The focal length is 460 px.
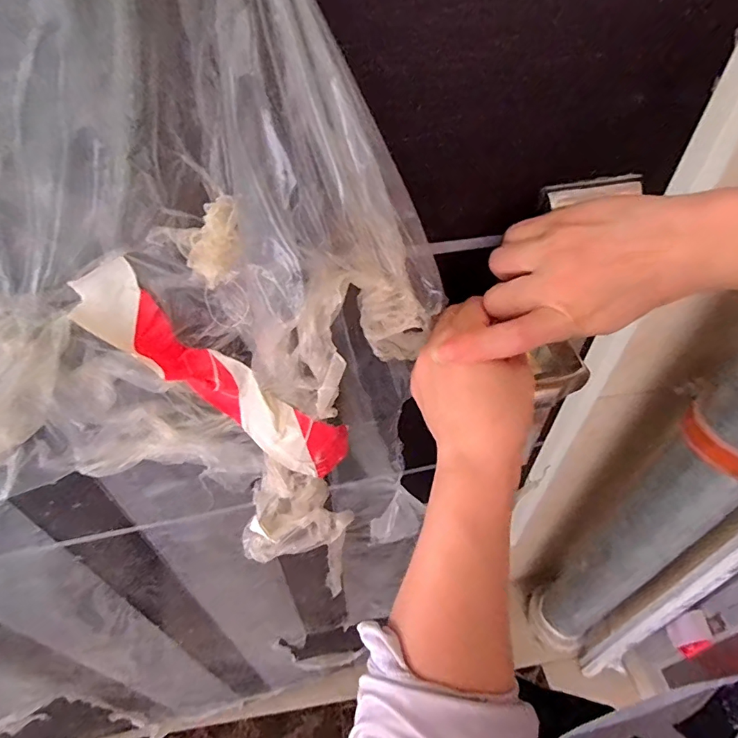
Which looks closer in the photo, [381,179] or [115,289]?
[381,179]

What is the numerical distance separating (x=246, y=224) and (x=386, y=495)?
13.56 inches

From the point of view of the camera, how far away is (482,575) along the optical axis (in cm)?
22.6

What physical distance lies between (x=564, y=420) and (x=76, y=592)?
64.6 cm

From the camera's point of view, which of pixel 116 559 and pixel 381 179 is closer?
pixel 381 179

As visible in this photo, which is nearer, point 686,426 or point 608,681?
point 686,426

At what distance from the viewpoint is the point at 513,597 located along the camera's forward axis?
1171mm

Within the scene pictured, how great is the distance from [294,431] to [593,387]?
1.587 ft

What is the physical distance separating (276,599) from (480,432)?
544 mm

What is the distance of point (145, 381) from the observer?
0.929ft

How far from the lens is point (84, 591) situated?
496mm

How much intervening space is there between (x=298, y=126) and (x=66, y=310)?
6.24 inches

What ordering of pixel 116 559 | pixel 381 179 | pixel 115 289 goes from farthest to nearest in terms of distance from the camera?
pixel 116 559 > pixel 115 289 > pixel 381 179

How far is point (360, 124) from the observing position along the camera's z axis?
21.6 cm

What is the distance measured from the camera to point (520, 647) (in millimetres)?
1138

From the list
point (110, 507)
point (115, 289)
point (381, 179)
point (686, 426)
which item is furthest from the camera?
point (686, 426)

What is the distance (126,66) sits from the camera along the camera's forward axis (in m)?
0.17

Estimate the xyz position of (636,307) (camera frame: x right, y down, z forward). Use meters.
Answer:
(0.144, -0.033, 0.247)

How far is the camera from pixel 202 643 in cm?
71.6

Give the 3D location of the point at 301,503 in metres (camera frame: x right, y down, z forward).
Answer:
(-0.054, 0.106, 0.363)

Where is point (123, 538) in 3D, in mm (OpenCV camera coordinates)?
(-236, 163, 441)

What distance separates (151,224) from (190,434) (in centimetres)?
14.9

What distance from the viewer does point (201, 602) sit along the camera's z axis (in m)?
0.59
